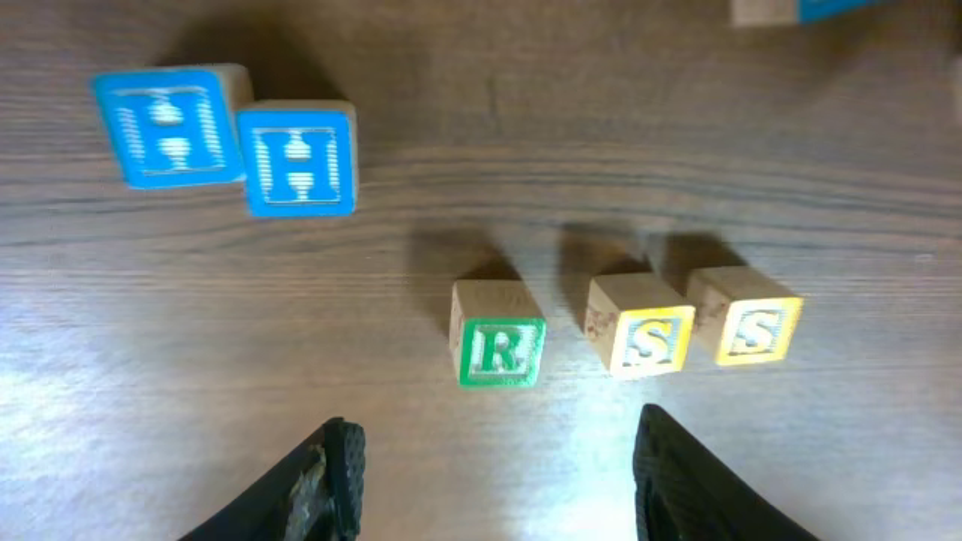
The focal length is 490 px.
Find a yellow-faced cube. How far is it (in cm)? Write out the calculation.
Location: (639, 316)
Opposite edges: (585, 326), (692, 326)
Size in pixels = 692 − 585 = 107 px
Real size ≈ 4.4 cm
Depth = focal length × real size ÷ size in pixels = 490 × 4.4 ÷ 107 = 20.1 cm
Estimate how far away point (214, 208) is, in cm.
17.3
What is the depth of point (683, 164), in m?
0.197
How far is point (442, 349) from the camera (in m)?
0.213
